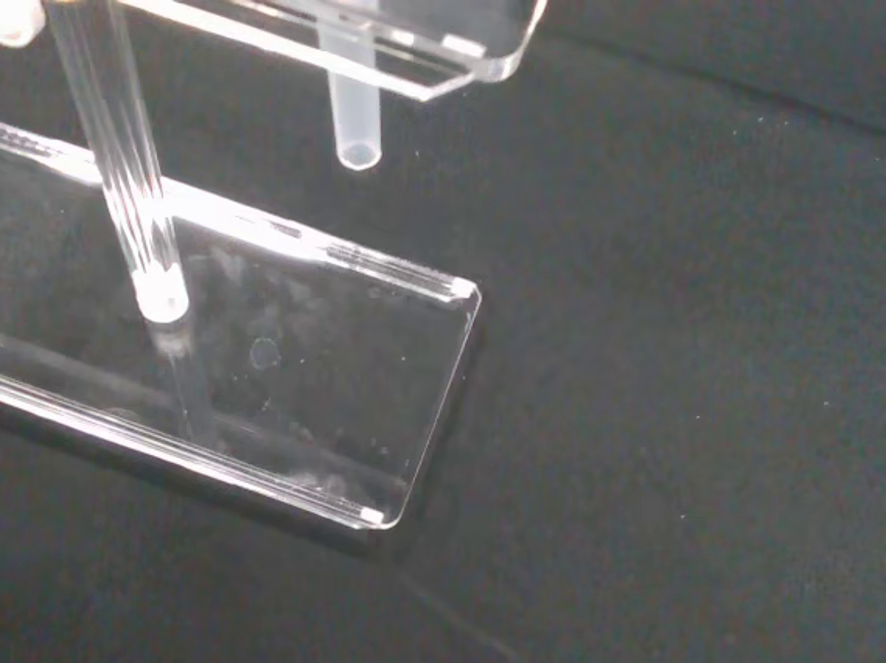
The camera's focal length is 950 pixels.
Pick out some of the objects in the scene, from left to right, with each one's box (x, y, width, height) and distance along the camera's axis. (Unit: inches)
translucent plastic tube: [45, 0, 143, 323]; 8.4 in
translucent plastic tube: [317, 0, 65, 171]; 8.0 in

